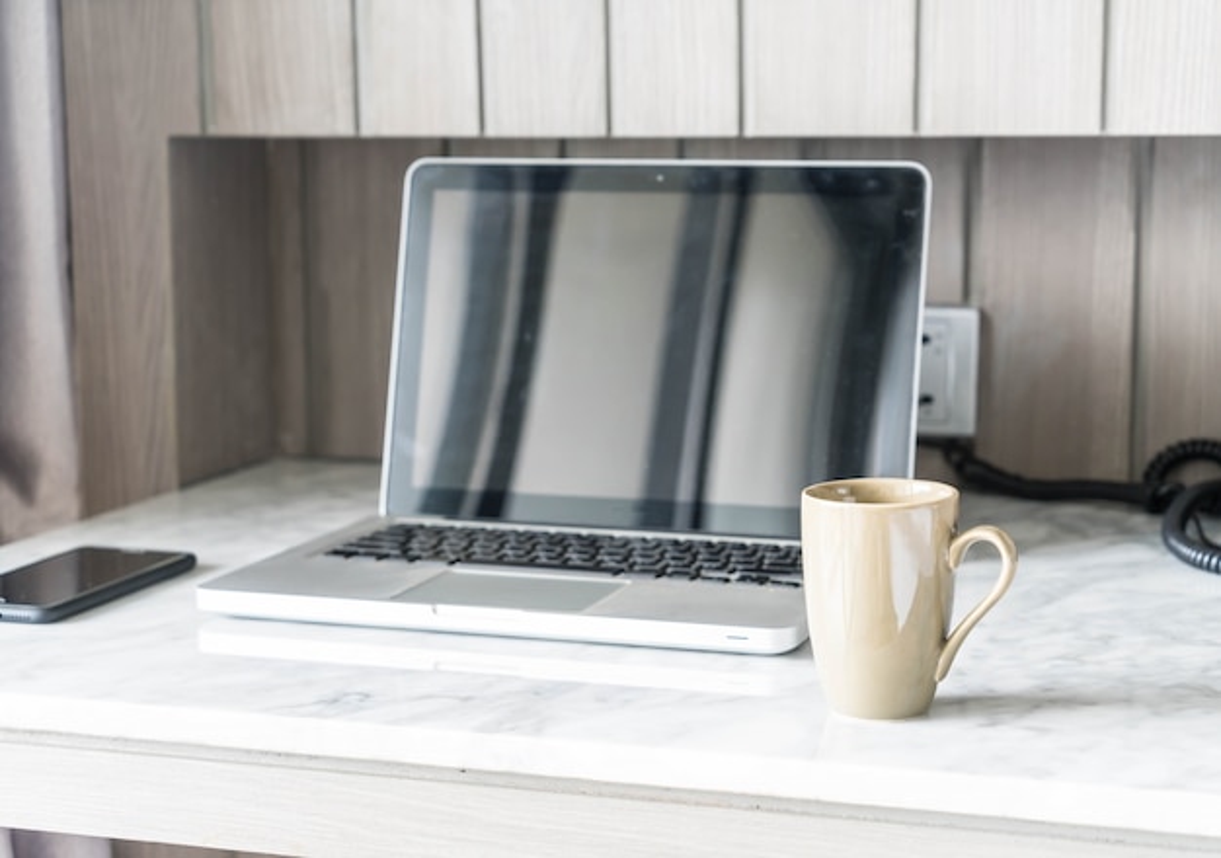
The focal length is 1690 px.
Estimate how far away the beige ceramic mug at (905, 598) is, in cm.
84.4
